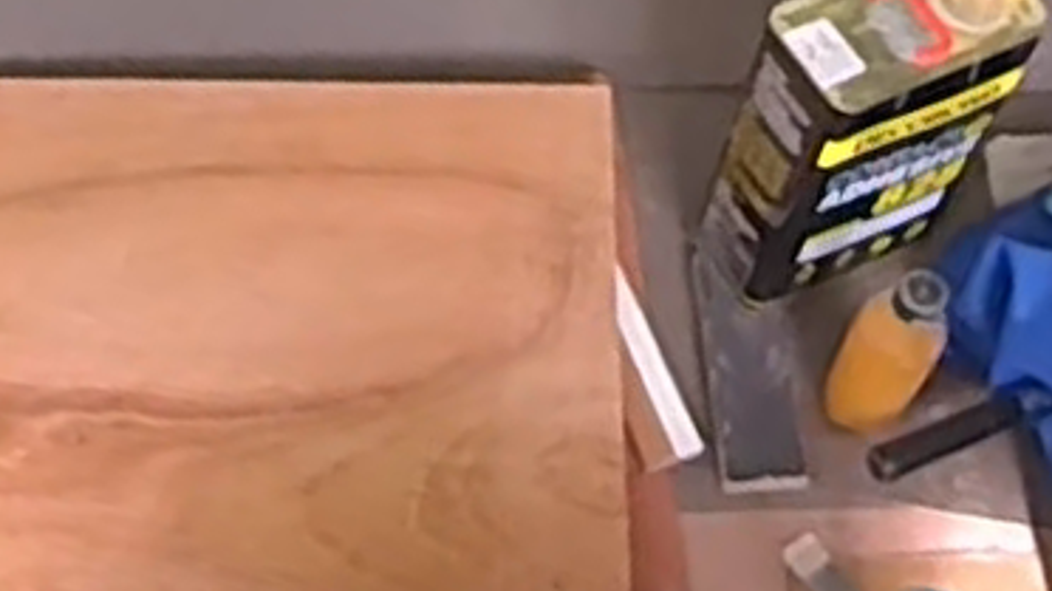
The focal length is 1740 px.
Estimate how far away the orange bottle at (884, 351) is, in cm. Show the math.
Edge pixels: (935, 271), (846, 432)
Physical span ≈ 11.7 cm
Apparent span = √((935 − 846)² + (432 − 271)²) = 184 px
Distance from the camera = focal length × physical span / apparent span = 1740 × 11.7 / 184 = 110.6 cm
